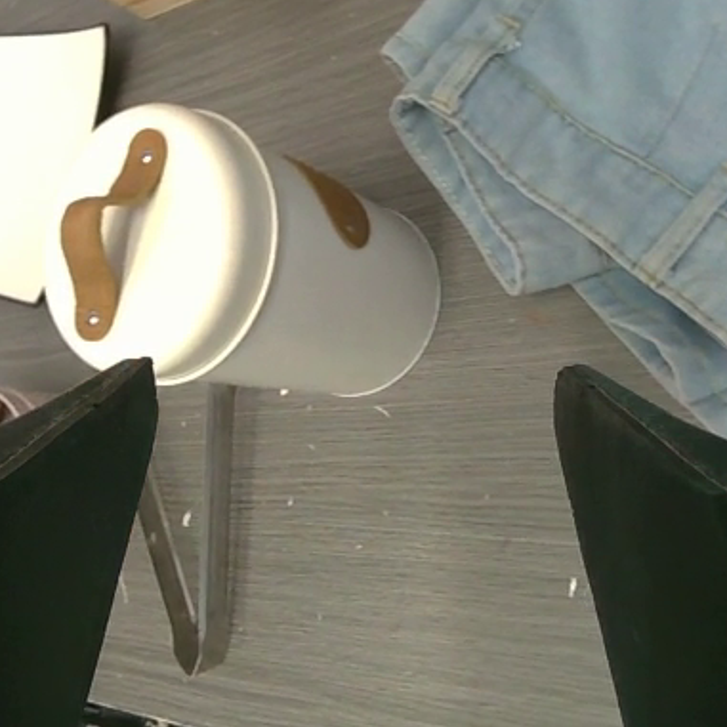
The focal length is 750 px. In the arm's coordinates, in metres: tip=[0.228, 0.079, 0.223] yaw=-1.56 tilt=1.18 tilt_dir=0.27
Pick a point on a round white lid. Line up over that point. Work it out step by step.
Round white lid: pixel (193, 250)
Spot straight below the gripper: (622, 426)
Gap right in the image ≈ -0.105 m
Gap up in the image ≈ 0.057 m
Image right, in the arm's axes = (cos(yaw), sin(yaw)) = (cos(-1.56), sin(-1.56)) = (0.011, -1.000)
Image up, in the arm's axes = (-sin(yaw), cos(yaw)) = (1.000, 0.011)
Move = gap right × image right + gap up × image up = -0.105 × (0.011, -1.000) + 0.057 × (1.000, 0.011) = (0.056, 0.106) m
Target = tip + move = (0.228, 0.079) + (0.056, 0.106) = (0.284, 0.185) m
Distance to move = √(0.056² + 0.106²) = 0.120 m
Lined up to begin with (within 0.02 m)? 0.120 ≥ 0.02, so no
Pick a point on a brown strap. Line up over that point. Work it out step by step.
Brown strap: pixel (96, 290)
Spot straight below the gripper: (622, 426)
Gap right in the image ≈ -0.147 m
Gap up in the image ≈ 0.047 m
Image right, in the arm's axes = (cos(yaw), sin(yaw)) = (cos(-1.56), sin(-1.56)) = (0.011, -1.000)
Image up, in the arm's axes = (-sin(yaw), cos(yaw)) = (1.000, 0.011)
Move = gap right × image right + gap up × image up = -0.147 × (0.011, -1.000) + 0.047 × (1.000, 0.011) = (0.045, 0.148) m
Target = tip + move = (0.228, 0.079) + (0.045, 0.148) = (0.273, 0.227) m
Distance to move = √(0.045² + 0.148²) = 0.155 m
Lined up to begin with (within 0.02 m)? 0.155 ≥ 0.02, so no
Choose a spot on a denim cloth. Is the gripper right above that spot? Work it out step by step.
Denim cloth: pixel (689, 100)
Spot straight below the gripper: (622, 426)
Gap right in the image ≈ 0.043 m
Gap up in the image ≈ 0.137 m
Image right, in the arm's axes = (cos(yaw), sin(yaw)) = (cos(-1.56), sin(-1.56)) = (0.011, -1.000)
Image up, in the arm's axes = (-sin(yaw), cos(yaw)) = (1.000, 0.011)
Move = gap right × image right + gap up × image up = 0.043 × (0.011, -1.000) + 0.137 × (1.000, 0.011) = (0.137, -0.041) m
Target = tip + move = (0.228, 0.079) + (0.137, -0.041) = (0.365, 0.038) m
Distance to move = √(0.137² + (-0.041)²) = 0.143 m
Lined up (within 0.02 m)? 0.143 ≥ 0.02, so no
